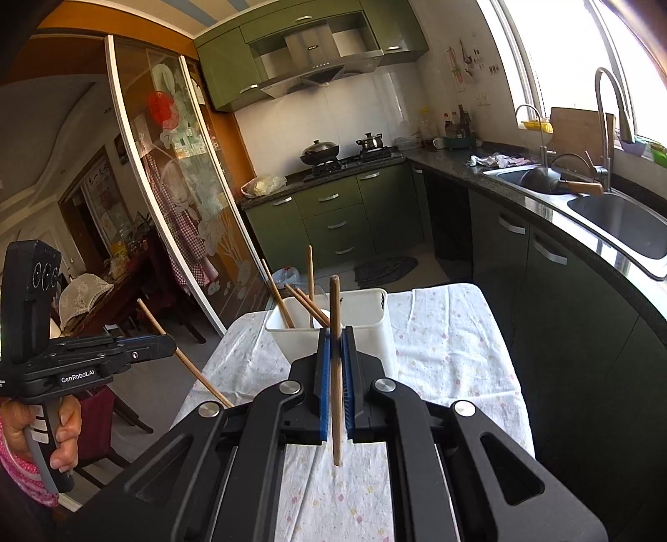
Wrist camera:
Guess how far the surface at x=439, y=134 is from the lens. Answer in meters. No need to be exact. Use a full sentence.
Answer:
Along the camera's viewing axis, the surface at x=439, y=134 is 1.9 m out.
Guess how far the surface at x=299, y=345 is from the lens. Answer in meters. No need to be exact. Use a full sentence.
Answer:
Along the camera's viewing axis, the surface at x=299, y=345 is 0.3 m out.
Guess how far the surface at x=285, y=155 is from the lens. Answer in meters. No need to be exact. Use a full sentence.
Answer:
Along the camera's viewing axis, the surface at x=285, y=155 is 2.1 m out.
Guess how far the surface at x=216, y=139 is from the lens. Answer in meters. No need to be exact. Use a full sentence.
Answer:
Along the camera's viewing axis, the surface at x=216, y=139 is 1.6 m out.
Guess how far the surface at x=379, y=90 is from the lens. Answer in meters. No need to be exact. Use a full sentence.
Answer:
Along the camera's viewing axis, the surface at x=379, y=90 is 1.8 m out.
Guess how far the surface at x=482, y=376 is from the lens. Answer in meters. No need to be exact. Use a full sentence.
Answer:
Along the camera's viewing axis, the surface at x=482, y=376 is 0.3 m out.
